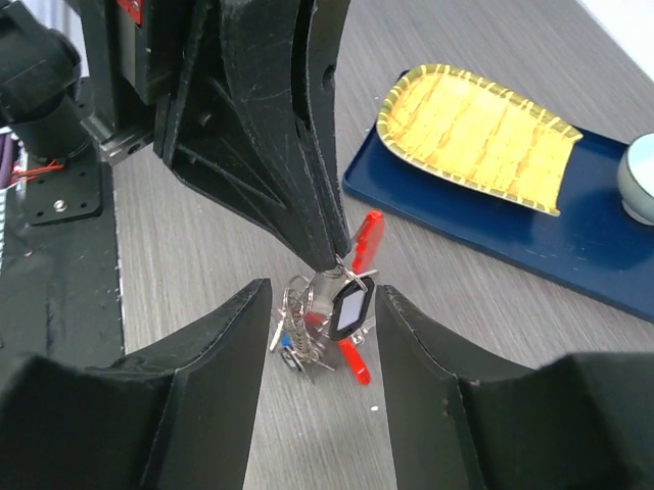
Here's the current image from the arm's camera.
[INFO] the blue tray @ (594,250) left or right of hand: right
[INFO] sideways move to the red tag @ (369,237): 2.7 centimeters to the right
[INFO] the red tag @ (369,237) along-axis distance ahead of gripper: 7.4 centimeters
